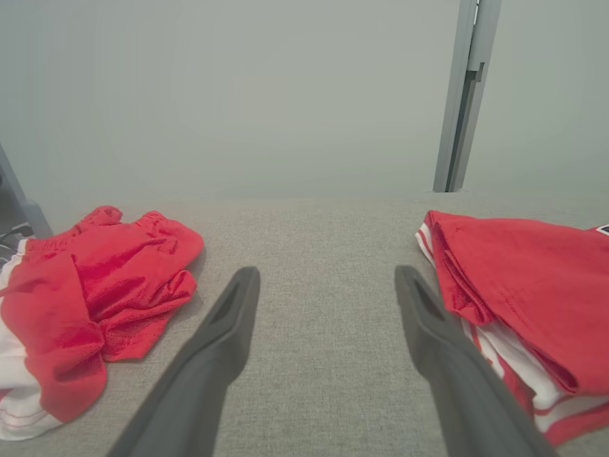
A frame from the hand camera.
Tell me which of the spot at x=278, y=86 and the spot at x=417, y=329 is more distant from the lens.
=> spot at x=278, y=86
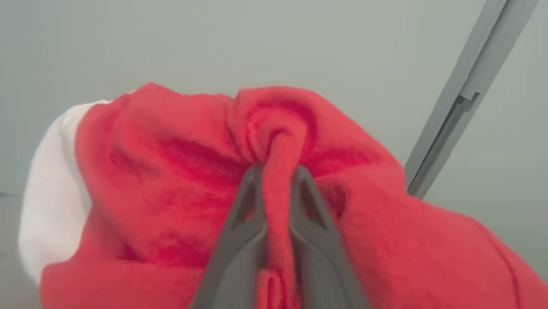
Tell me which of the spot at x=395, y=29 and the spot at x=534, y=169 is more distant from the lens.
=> spot at x=534, y=169
